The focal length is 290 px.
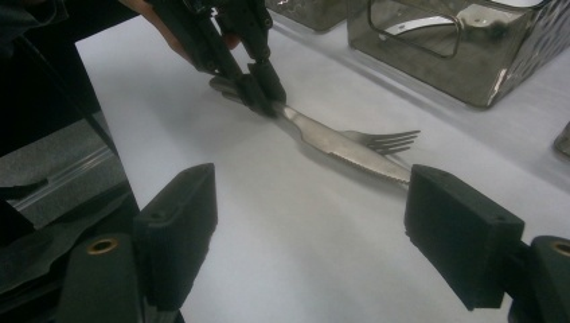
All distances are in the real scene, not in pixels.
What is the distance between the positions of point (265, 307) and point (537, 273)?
0.135m

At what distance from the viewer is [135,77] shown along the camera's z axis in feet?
1.128

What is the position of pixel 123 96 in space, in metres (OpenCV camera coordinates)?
(-0.180, -0.074, 0.324)

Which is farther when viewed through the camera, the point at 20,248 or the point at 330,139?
the point at 20,248

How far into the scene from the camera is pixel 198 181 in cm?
8.5

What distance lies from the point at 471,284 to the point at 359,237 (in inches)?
4.15

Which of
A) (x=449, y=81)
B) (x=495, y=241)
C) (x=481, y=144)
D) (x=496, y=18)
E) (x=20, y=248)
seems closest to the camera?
(x=495, y=241)

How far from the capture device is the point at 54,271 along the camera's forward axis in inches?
9.55

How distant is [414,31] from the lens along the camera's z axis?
27.3 centimetres

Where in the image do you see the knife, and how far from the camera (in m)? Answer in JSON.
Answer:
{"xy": [336, 144], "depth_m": 0.210}

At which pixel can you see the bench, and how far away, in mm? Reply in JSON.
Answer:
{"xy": [281, 222], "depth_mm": 193}

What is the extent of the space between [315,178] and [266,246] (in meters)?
0.059

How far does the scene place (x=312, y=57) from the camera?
30.1 cm

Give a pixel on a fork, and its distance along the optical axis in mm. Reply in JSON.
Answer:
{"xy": [382, 141], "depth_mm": 214}

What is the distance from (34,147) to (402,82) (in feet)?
5.814

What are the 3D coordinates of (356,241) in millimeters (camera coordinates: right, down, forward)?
(44, 48, 175)

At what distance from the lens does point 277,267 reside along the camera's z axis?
175 mm

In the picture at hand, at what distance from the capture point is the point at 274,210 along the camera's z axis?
19.9 cm

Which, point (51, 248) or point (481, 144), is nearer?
point (481, 144)

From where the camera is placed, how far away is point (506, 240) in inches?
2.60
